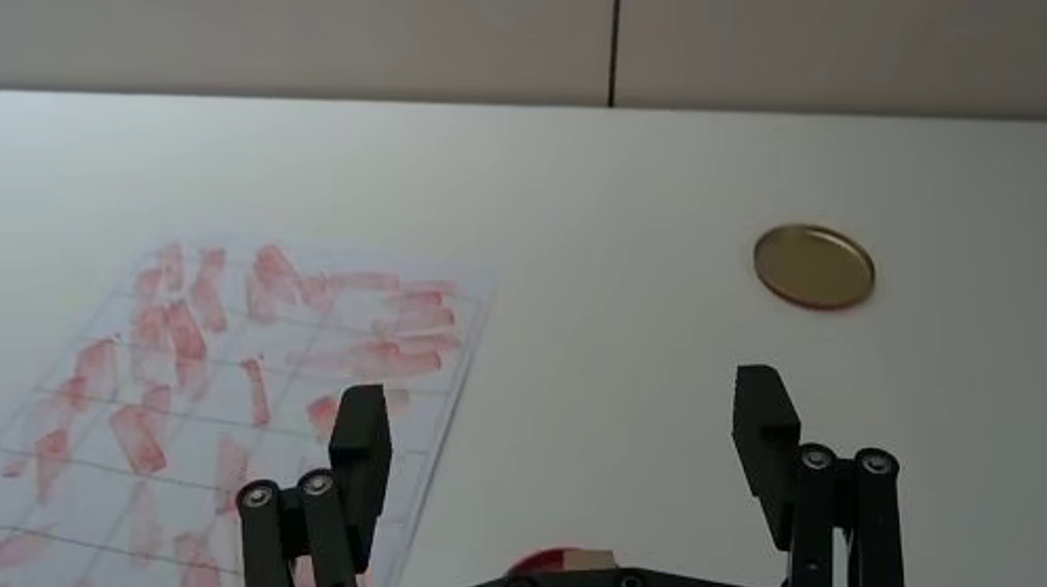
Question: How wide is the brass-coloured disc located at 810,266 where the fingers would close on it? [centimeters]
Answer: roughly 6.2 cm

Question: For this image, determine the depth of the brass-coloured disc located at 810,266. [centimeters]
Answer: The brass-coloured disc located at 810,266 sits about 45.3 cm away.

